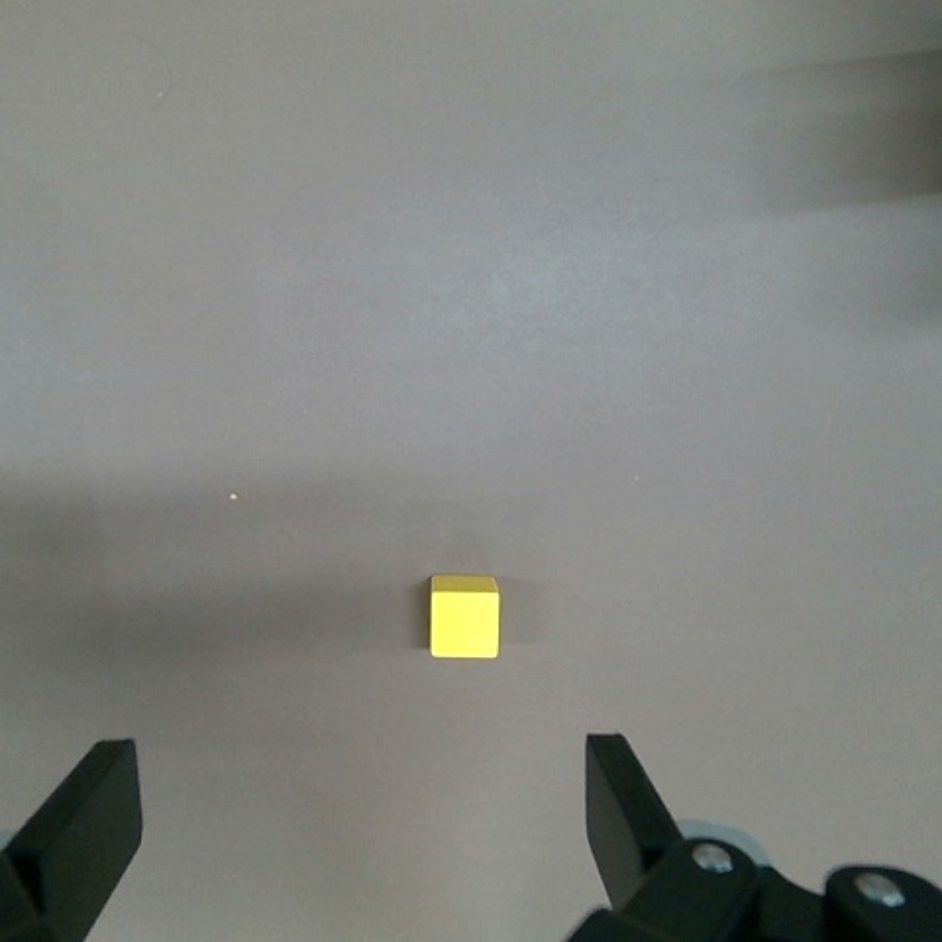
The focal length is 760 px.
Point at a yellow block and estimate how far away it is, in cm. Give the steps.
Location: (462, 599)
Edges: (465, 575), (465, 656)
Size in pixels = 656 - 575 = 81 px
True size ≈ 6.0 cm
Distance from the camera = focal length × true size / size in pixels = 760 × 6.0 / 81 = 56.3 cm
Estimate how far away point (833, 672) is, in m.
0.60
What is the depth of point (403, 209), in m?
0.57
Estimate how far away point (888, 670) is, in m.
0.60
